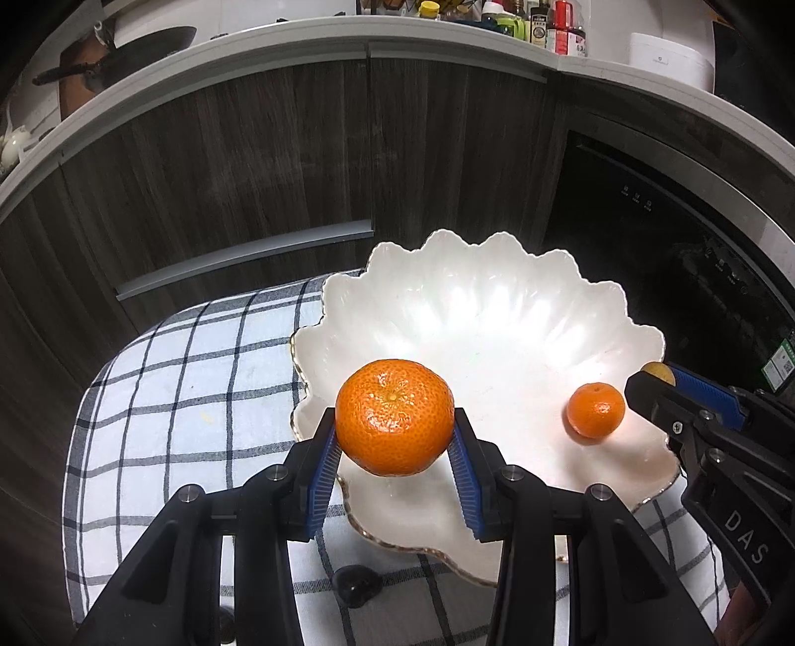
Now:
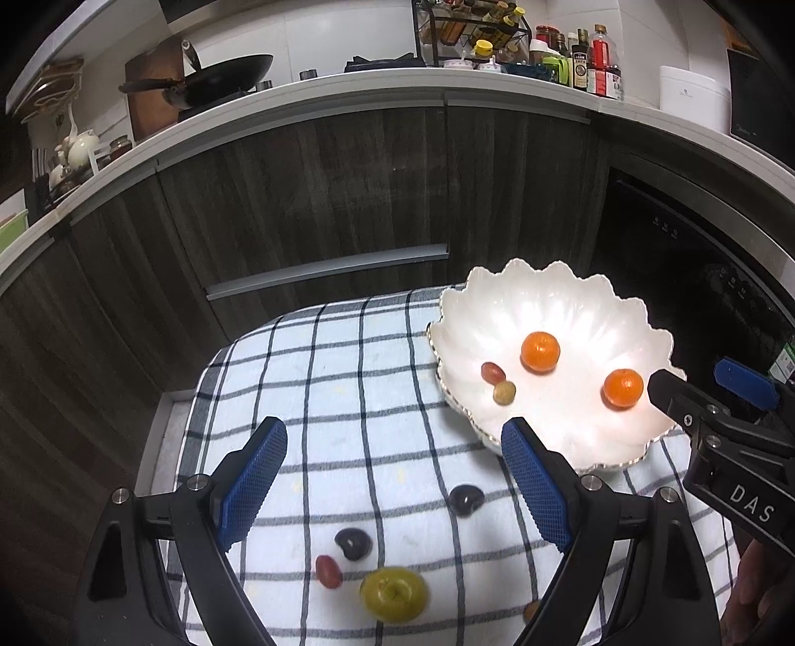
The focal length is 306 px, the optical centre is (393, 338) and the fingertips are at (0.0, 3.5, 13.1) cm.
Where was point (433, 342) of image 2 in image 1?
[294, 354]
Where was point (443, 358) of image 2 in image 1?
[313, 374]
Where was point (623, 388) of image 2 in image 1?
[596, 415]
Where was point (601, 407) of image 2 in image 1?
[563, 436]
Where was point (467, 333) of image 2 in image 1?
[365, 334]
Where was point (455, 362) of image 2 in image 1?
[339, 379]
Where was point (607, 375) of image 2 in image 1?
[572, 393]
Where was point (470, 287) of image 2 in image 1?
[372, 271]
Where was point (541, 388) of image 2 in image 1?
[477, 407]
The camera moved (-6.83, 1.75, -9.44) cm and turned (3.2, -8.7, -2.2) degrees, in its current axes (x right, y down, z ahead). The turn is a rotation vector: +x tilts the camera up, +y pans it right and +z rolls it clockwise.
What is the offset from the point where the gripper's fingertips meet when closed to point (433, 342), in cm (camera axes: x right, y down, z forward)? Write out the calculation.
In image 1: (294, 354)
Lens distortion: small
Without the rotation = (294, 354) rotated by (-3.2, 8.7, 2.2) degrees = (342, 368)
Disparity in x = 342 − 433 = -91 px
Pixels from centre = 342 − 393 = -51 px
Depth = (focal length × move right − pixels from centre × move ahead) / disparity = (306 × (-6.83) − (-51) × (-9.44)) / (-91) = (-2089.98 − 481.44) / (-91) = -2571.42 / (-91) = 28.3 cm
Right of the camera = (x − centre x) × depth / focal length = (433 − 393) × 28.3 / 306 = 3.7 cm
Down from the camera = (y − centre y) × depth / focal length = (342 − 338) × 28.3 / 306 = 0.4 cm
From the fingertips = (right, down, depth) − fingertips = (3.7, 0.4, 28.3) − (0.0, 3.5, 13.1) = (3.7, -3.1, 15.2) cm
Between the fingers? no
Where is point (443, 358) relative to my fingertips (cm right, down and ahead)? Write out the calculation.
In image 1: (313, 374)
Lens distortion: small
Without the rotation = (313, 374) rotated by (-3.2, 8.7, 2.2) degrees = (359, 388)
Disparity in x = 359 − 443 = -84 px
Pixels from centre = 359 − 393 = -34 px
Depth = (focal length × move right − pixels from centre × move ahead) / disparity = (306 × (-6.83) − (-34) × (-9.44)) / (-84) = (-2089.98 − 320.96) / (-84) = -2410.94 / (-84) = 28.7 cm
Right of the camera = (x − centre x) × depth / focal length = (443 − 393) × 28.7 / 306 = 4.7 cm
Down from the camera = (y − centre y) × depth / focal length = (358 − 338) × 28.7 / 306 = 1.9 cm
From the fingertips = (right, down, depth) − fingertips = (4.7, 1.9, 28.7) − (0.0, 3.5, 13.1) = (4.7, -1.6, 15.6) cm
Between the fingers? no
